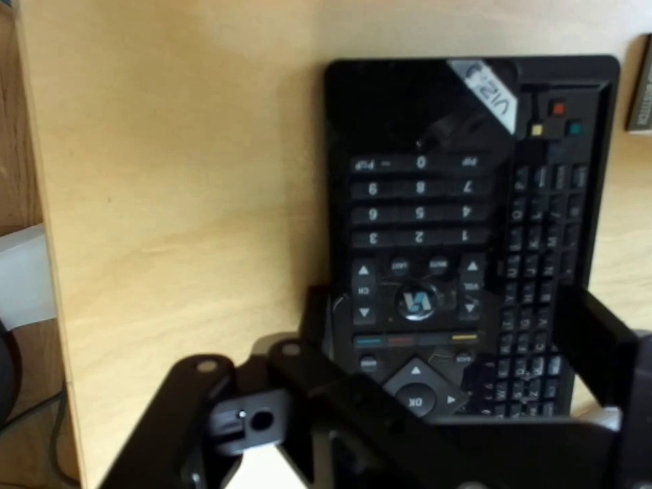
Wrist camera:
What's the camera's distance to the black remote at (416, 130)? The distance from the camera to the black remote at (416, 130) comes out to 5.4 inches.
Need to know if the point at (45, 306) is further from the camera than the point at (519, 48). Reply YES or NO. YES
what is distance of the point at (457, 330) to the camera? Relative to the camera, the point at (457, 330) sits at a depth of 6.1 inches.
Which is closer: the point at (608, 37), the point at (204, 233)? Comparing the point at (608, 37) and the point at (204, 233), the smaller distance from the camera belongs to the point at (204, 233).
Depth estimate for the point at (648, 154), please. The z-distance from the camera to the point at (648, 154) is 8.0 inches.
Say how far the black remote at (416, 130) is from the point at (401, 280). From the black remote at (416, 130) to the point at (401, 280) it is 1.7 inches.
